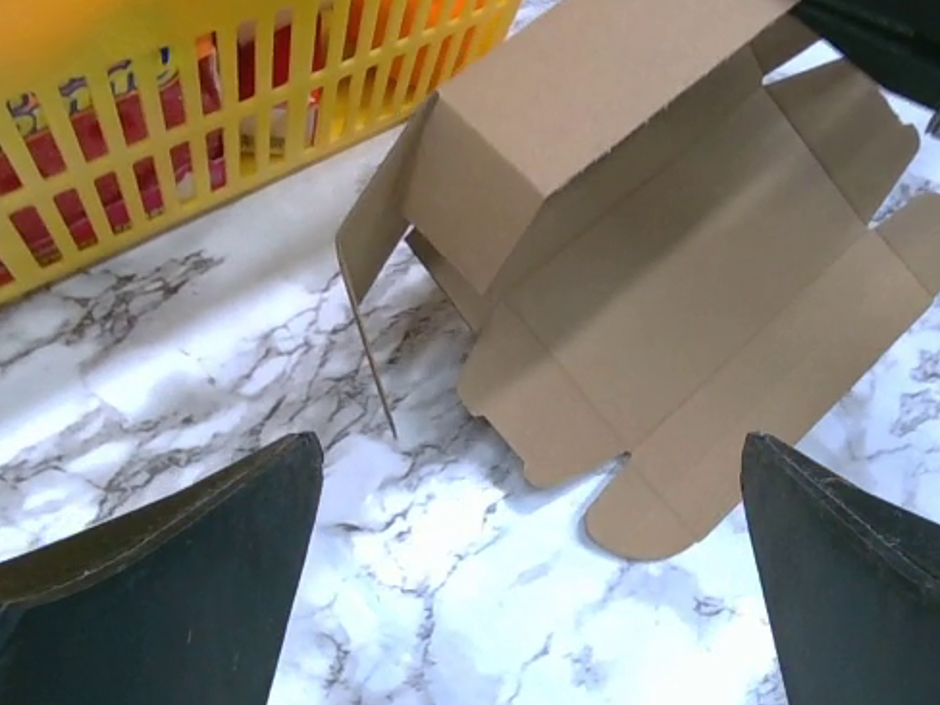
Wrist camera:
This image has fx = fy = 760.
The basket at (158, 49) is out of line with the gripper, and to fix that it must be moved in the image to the right.
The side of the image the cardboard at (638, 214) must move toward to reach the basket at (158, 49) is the left.
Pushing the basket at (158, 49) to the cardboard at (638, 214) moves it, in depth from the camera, farther
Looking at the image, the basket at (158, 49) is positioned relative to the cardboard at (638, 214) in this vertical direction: up.
